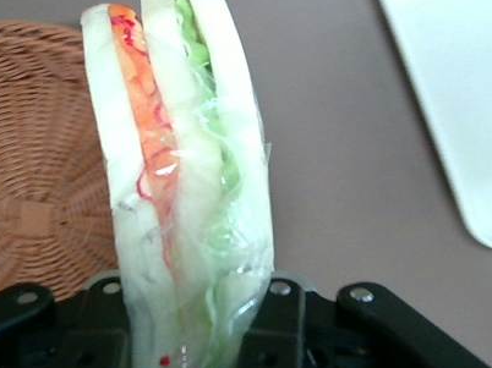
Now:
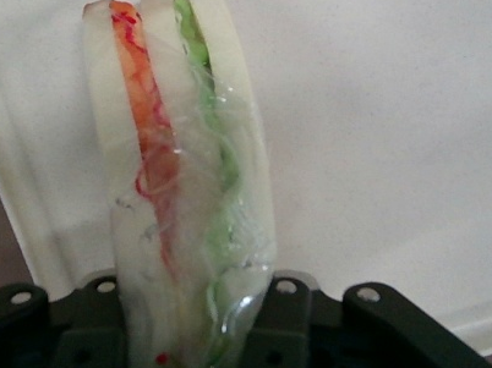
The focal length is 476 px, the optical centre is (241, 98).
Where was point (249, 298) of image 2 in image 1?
moved
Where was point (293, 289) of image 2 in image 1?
on the gripper
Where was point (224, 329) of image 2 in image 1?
moved
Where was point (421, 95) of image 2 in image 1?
out of view
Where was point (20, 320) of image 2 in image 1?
on the gripper
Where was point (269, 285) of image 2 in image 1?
on the gripper
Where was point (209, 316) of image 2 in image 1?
moved
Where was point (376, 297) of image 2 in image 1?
on the gripper
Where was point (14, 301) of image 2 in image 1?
on the gripper
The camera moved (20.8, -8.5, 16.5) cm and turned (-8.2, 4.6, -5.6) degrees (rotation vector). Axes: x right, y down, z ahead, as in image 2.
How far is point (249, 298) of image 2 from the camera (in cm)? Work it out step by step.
Match in image 1: it moved, so can't triangulate
Depth ~ 10.7 cm
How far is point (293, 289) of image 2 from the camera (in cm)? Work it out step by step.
Match in image 1: it moves with the camera, so can't triangulate
Depth ~ 11.6 cm
